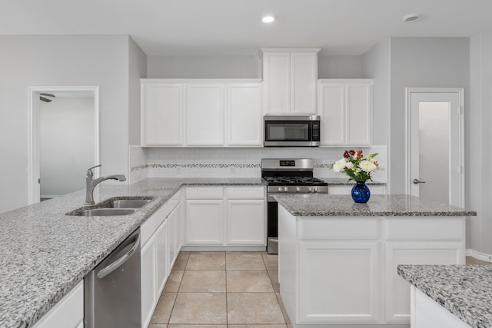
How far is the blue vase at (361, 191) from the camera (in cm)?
224.4
